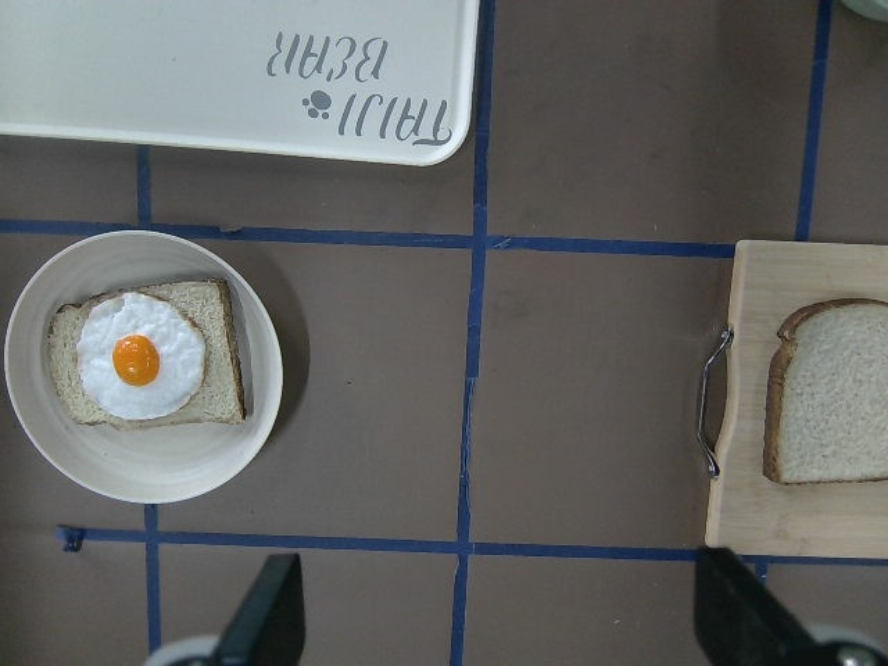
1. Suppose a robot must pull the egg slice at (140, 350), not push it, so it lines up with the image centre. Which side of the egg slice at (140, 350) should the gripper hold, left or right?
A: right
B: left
A
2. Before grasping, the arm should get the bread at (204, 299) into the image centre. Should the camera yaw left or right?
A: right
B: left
B
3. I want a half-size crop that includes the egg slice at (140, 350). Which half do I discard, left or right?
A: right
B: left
A
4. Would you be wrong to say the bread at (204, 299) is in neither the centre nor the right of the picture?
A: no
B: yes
A
